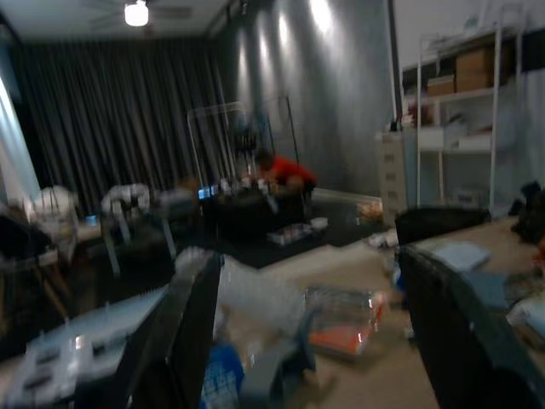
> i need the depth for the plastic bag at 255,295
15.2in.
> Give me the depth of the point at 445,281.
3.2in.
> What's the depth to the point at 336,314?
16.6in.
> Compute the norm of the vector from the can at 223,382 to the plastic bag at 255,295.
3.7in.
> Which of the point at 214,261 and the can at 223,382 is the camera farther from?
The can at 223,382.
